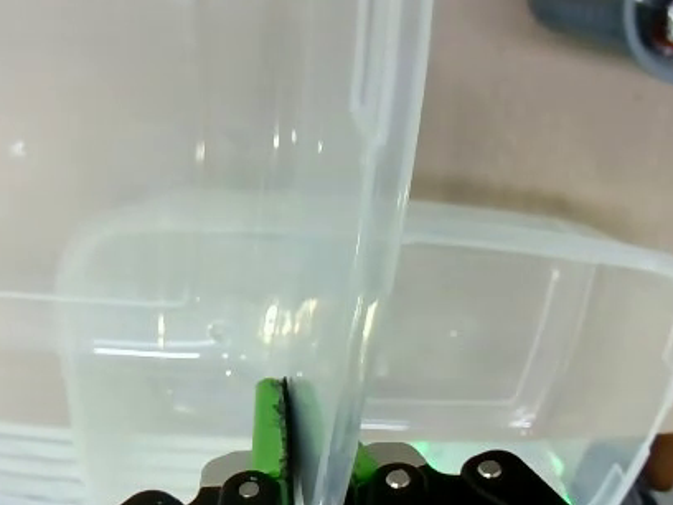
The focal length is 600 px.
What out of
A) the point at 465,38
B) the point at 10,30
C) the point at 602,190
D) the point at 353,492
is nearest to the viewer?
the point at 353,492

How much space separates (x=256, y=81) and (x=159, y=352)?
0.551 feet

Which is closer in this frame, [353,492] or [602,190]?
[353,492]

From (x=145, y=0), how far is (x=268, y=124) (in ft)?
0.298

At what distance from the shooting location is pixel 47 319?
0.330 metres

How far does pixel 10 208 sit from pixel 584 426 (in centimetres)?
40.3

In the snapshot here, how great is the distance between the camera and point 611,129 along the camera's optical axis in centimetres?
33.6

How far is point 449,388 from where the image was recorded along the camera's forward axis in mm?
401

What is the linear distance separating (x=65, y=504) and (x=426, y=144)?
0.350 metres

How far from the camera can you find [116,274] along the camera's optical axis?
1.059 feet

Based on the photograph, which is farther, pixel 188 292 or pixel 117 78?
pixel 188 292

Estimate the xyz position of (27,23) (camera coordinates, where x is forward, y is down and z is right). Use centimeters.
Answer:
(26.8, -12.3, -15.9)

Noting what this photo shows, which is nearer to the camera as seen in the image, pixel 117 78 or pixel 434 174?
pixel 117 78

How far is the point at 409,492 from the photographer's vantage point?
0.103 m

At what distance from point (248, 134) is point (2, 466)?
296mm

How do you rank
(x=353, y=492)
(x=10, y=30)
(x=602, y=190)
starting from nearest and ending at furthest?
(x=353, y=492), (x=10, y=30), (x=602, y=190)

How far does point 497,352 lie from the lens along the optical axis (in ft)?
1.285

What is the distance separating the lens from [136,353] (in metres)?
0.341

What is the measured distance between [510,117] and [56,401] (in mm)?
333

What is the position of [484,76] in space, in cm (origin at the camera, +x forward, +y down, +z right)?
(31.9, -9.8, 8.4)

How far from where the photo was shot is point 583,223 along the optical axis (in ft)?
1.181

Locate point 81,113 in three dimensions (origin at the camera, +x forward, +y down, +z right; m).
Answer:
(0.289, -0.075, -0.133)

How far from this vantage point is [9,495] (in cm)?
36.9
